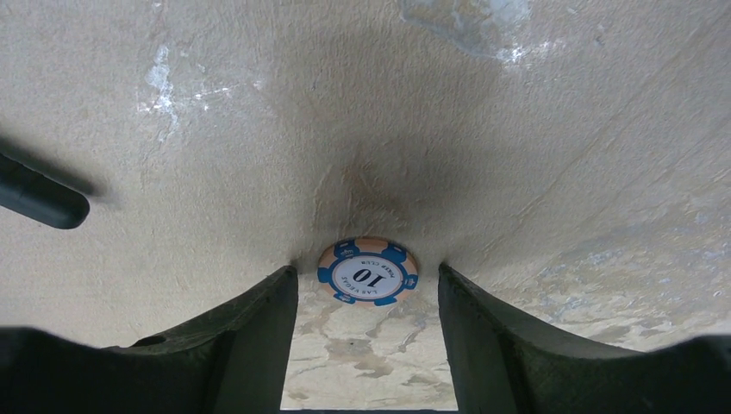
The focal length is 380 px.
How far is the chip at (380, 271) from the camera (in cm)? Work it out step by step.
Physical size ≈ 3.9 cm
Opposite edges: (317, 271), (417, 271)
Apparent size = 417 − 317 = 100 px
Depth = focal length × physical size / apparent size = 380 × 3.9 / 100 = 14.8 cm
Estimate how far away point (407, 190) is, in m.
0.122
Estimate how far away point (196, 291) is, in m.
0.165
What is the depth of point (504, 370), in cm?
7.5
